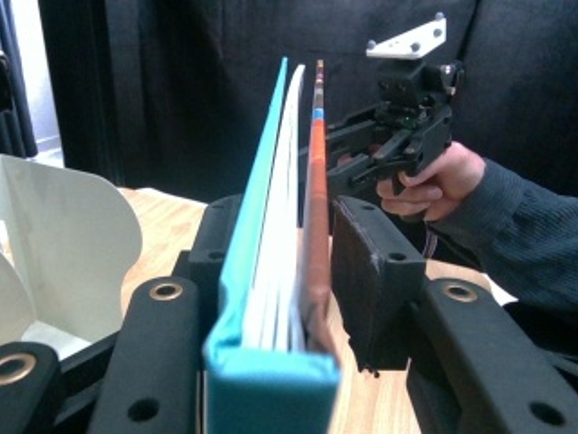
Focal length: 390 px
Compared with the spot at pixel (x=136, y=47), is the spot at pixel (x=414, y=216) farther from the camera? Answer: No
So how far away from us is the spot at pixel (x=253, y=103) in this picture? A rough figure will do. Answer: 1.4m
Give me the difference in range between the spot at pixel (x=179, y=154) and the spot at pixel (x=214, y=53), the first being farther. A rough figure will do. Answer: 0.2m
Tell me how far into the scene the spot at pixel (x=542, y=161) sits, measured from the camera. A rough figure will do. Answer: 1.1m
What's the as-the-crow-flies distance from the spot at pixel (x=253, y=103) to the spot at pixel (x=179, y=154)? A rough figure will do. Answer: 0.4m
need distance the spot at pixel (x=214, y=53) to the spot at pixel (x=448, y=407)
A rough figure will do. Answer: 1.5m
